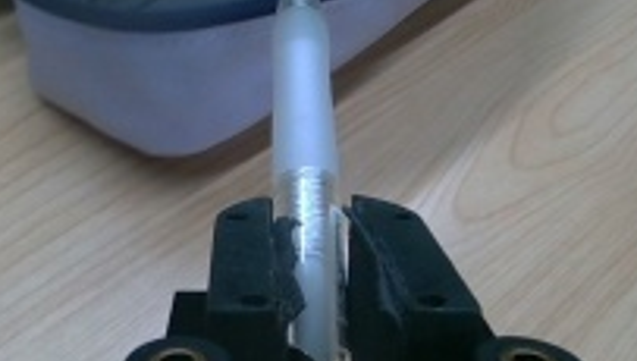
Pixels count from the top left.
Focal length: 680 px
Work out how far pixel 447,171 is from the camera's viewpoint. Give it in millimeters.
Its depth is about 216 millimetres.
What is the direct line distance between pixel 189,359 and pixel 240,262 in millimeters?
~19 millimetres
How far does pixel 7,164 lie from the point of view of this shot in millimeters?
I'd say 206 millimetres.
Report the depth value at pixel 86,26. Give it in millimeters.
Close to 174 millimetres.
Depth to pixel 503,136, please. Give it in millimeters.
227 millimetres or so.
